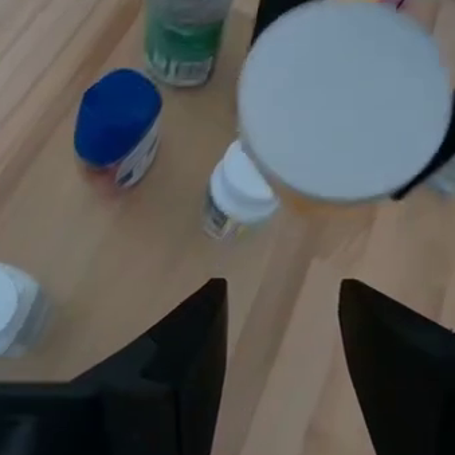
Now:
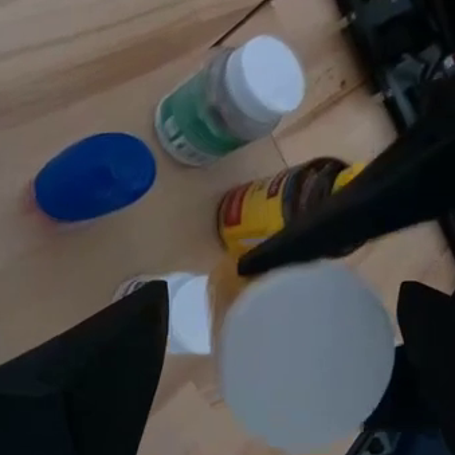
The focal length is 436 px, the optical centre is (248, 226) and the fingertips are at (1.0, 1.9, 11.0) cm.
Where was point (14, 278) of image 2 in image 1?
[115, 242]
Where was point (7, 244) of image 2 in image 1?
[96, 221]
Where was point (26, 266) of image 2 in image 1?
[117, 230]
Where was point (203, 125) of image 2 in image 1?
[174, 33]
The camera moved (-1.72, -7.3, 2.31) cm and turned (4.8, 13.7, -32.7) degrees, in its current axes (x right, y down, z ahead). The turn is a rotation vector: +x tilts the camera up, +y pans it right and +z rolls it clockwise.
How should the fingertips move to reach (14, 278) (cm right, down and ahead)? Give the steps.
Same point in image 1: (115, 242)
Lens distortion: small
With the camera's turn undone = (115, 242) rotated by (-4.8, -13.7, 32.7) degrees = (-1, 167)
Parallax in y = 167 - 278 = -111 px
Pixels from centre = 167 - 226 = -59 px
Depth = (focal length × move down - pixels from centre × move ahead) / parallax = (436 × (-7.3) - (-59) × 2.31) / (-111) = (-3182.8 - (-136.29)) / (-111) = -3046.51 / (-111) = 27.4 cm
Right of the camera ≈ -14.9 cm
Down from the camera ≈ 3.3 cm
Offset = (right, down, depth) - fingertips = (-14.9, 3.3, 27.4) - (1.0, 1.9, 11.0) = (-15.9, 1.4, 16.4) cm
Is that point where the fingertips would close? no
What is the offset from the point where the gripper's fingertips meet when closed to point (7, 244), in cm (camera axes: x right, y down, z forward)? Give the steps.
Same point in image 1: (96, 221)
Lens distortion: small
With the camera's turn undone = (96, 221) rotated by (-4.8, -13.7, 32.7) degrees = (-6, 136)
Parallax in y = 136 - 244 = -108 px
Pixels from centre = 136 - 226 = -90 px
Depth = (focal length × move down - pixels from centre × move ahead) / parallax = (436 × (-7.3) - (-90) × 2.31) / (-108) = (-3182.8 - (-207.9)) / (-108) = -2974.9 / (-108) = 27.5 cm
Right of the camera ≈ -15.4 cm
Down from the camera ≈ 1.1 cm
Offset = (right, down, depth) - fingertips = (-15.4, 1.1, 27.5) - (1.0, 1.9, 11.0) = (-16.4, -0.8, 16.5) cm
Is that point where the fingertips would close? no
